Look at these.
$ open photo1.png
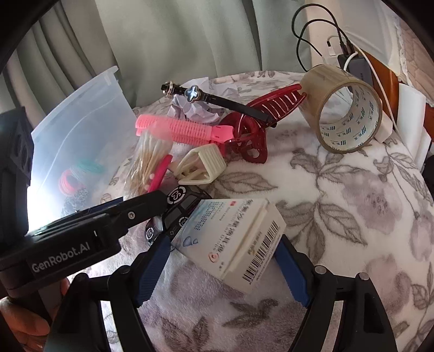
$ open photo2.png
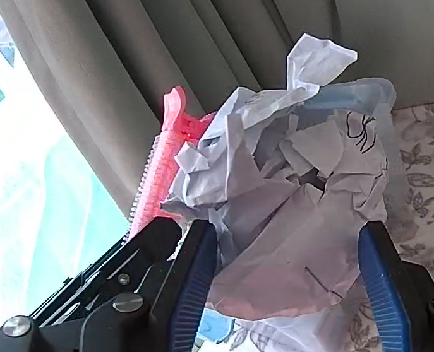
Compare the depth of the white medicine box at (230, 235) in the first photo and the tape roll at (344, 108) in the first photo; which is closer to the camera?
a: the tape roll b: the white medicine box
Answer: b
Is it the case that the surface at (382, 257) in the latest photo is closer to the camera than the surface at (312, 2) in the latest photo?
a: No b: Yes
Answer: b
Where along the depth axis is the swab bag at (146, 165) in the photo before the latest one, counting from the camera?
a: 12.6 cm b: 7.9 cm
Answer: a
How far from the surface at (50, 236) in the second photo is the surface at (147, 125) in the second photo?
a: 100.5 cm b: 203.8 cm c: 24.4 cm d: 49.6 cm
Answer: a
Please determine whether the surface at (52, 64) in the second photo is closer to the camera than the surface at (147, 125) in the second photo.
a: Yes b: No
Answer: a
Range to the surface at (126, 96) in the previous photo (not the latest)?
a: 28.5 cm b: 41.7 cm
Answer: b
